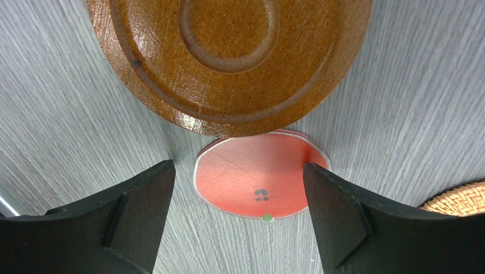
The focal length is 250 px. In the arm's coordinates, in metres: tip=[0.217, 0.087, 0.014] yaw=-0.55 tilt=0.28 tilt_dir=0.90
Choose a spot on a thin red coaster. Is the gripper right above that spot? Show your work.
Thin red coaster: pixel (260, 177)
Spot straight below the gripper: (237, 163)
Offset right in the picture ≈ 0.016 m
Offset up in the picture ≈ -0.013 m
Picture right, in the arm's axes = (cos(yaw), sin(yaw)) = (cos(-0.55), sin(-0.55)) = (0.853, -0.523)
Picture up, in the arm's axes = (-sin(yaw), cos(yaw)) = (0.523, 0.853)
Move = offset right · picture right + offset up · picture up = 0.016 · (0.853, -0.523) + (-0.013) · (0.523, 0.853) = (0.007, -0.019) m
Target = tip + move = (0.217, 0.087) + (0.007, -0.019) = (0.224, 0.068) m
Length of the move = √(0.007² + (-0.019)²) = 0.02025 m
Lined up (within 0.02 m)? 0.02025 ≥ 0.02, so no
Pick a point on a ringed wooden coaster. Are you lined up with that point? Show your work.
Ringed wooden coaster: pixel (229, 51)
Spot straight below the gripper: (237, 163)
Offset right in the picture ≈ -0.002 m
Offset up in the picture ≈ 0.069 m
Picture right, in the arm's axes = (cos(yaw), sin(yaw)) = (cos(-0.55), sin(-0.55)) = (0.853, -0.523)
Picture up, in the arm's axes = (-sin(yaw), cos(yaw)) = (0.523, 0.853)
Move = offset right · picture right + offset up · picture up = -0.002 · (0.853, -0.523) + 0.069 · (0.523, 0.853) = (0.034, 0.060) m
Target = tip + move = (0.217, 0.087) + (0.034, 0.060) = (0.251, 0.147) m
Length of the move = √(0.034² + 0.060²) = 0.069 m
Lined up (within 0.02 m)? 0.069 ≥ 0.02, so no
